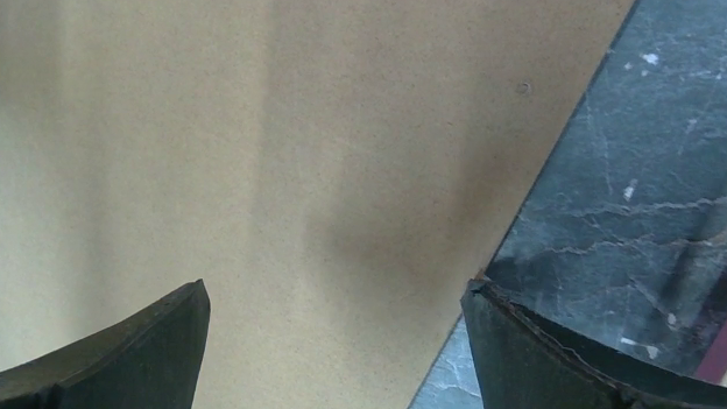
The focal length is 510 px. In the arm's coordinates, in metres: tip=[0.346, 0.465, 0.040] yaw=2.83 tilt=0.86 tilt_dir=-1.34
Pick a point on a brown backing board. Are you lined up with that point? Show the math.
Brown backing board: pixel (266, 124)
Spot straight below the gripper: (376, 273)
Offset right in the picture ≈ -0.045 m
Offset up in the picture ≈ 0.051 m
Picture right, in the arm's axes = (cos(yaw), sin(yaw)) = (cos(2.83), sin(2.83)) = (-0.952, 0.307)
Picture up, in the arm's axes = (-sin(yaw), cos(yaw)) = (-0.307, -0.952)
Move = offset right × picture right + offset up × picture up = -0.045 × (-0.952, 0.307) + 0.051 × (-0.307, -0.952) = (0.027, -0.062) m
Target = tip + move = (0.346, 0.465) + (0.027, -0.062) = (0.373, 0.403) m
Length of the move = √(0.027² + (-0.062)²) = 0.068 m
Lined up (within 0.02 m)? 0.068 ≥ 0.02, so no
